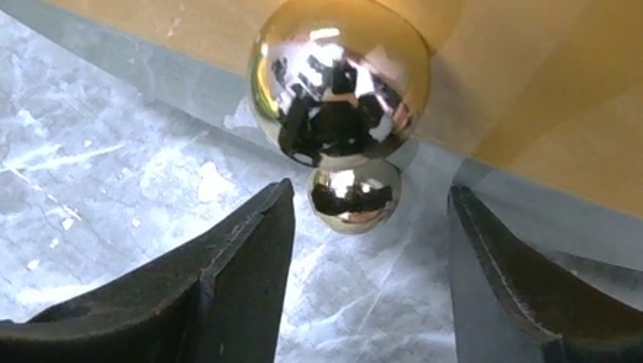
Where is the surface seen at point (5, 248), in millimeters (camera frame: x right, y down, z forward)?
(-102, 21, 221)

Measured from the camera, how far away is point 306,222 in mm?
214

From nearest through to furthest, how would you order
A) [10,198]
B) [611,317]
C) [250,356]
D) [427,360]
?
[611,317] → [250,356] → [427,360] → [10,198]

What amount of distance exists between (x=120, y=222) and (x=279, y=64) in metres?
0.148

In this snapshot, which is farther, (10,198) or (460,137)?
(10,198)

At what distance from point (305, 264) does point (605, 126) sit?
135 mm

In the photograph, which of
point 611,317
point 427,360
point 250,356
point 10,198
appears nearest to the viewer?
point 611,317

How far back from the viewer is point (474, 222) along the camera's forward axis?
112 millimetres

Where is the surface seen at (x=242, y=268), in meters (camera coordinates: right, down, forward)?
(-0.012, 0.013, 0.099)

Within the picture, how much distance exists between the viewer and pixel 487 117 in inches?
3.97

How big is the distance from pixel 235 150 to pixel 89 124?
5.2cm

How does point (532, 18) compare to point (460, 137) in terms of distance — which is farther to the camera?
point (460, 137)

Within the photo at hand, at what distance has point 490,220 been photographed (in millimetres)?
114

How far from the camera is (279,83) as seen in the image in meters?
0.088

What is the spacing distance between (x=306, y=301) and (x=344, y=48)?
0.137 meters

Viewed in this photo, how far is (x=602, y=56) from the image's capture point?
0.075 metres

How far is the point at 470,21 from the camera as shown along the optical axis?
8.0cm

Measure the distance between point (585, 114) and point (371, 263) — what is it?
0.128 m

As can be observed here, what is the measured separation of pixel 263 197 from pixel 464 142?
0.045 m

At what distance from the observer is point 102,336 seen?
2.41 inches

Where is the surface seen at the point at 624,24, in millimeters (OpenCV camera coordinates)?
(35, -18, 68)

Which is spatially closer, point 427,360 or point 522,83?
point 522,83

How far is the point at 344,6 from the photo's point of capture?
8.4cm
